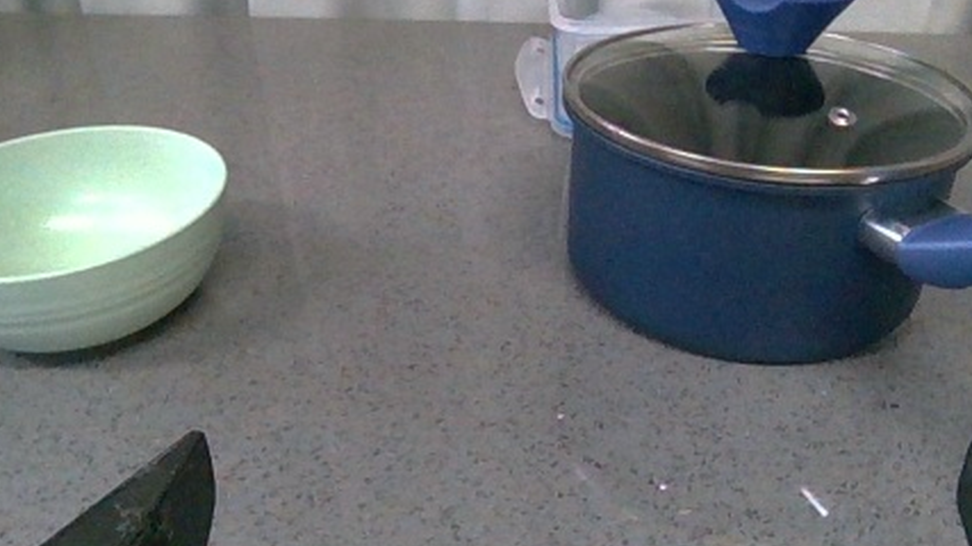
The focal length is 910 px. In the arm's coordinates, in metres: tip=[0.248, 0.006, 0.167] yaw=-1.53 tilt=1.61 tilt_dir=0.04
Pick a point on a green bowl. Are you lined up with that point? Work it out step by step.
Green bowl: pixel (55, 242)
Going straight down, the gripper lands: below the picture
Error right in the picture: about -0.220 m
Error up in the picture: about 0.302 m
Picture right, in the arm's axes = (cos(yaw), sin(yaw)) = (cos(-1.53), sin(-1.53)) = (0.041, -0.999)
Picture up, in the arm's axes = (-sin(yaw), cos(yaw)) = (0.999, 0.041)
Move = error right * picture right + error up * picture up = -0.220 * (0.041, -0.999) + 0.302 * (0.999, 0.041) = (0.293, 0.232) m
Target = tip + move = (0.248, 0.006) + (0.293, 0.232) = (0.541, 0.238) m
Distance to move = sqrt(0.293^2 + 0.232^2) = 0.374 m
Lined up (within 0.02 m)? 0.374 >= 0.02, so no
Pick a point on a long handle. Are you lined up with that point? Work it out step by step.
Long handle: pixel (952, 249)
Going straight down, the gripper lands: below the picture
Error right in the picture: about 0.140 m
Error up in the picture: about 0.185 m
Picture right, in the arm's axes = (cos(yaw), sin(yaw)) = (cos(-1.53), sin(-1.53)) = (0.041, -0.999)
Picture up, in the arm's axes = (-sin(yaw), cos(yaw)) = (0.999, 0.041)
Move = error right * picture right + error up * picture up = 0.140 * (0.041, -0.999) + 0.185 * (0.999, 0.041) = (0.191, -0.132) m
Target = tip + move = (0.248, 0.006) + (0.191, -0.132) = (0.439, -0.126) m
Distance to move = sqrt(0.191^2 + (-0.132)^2) = 0.232 m
Lined up (within 0.02 m)? 0.232 >= 0.02, so no
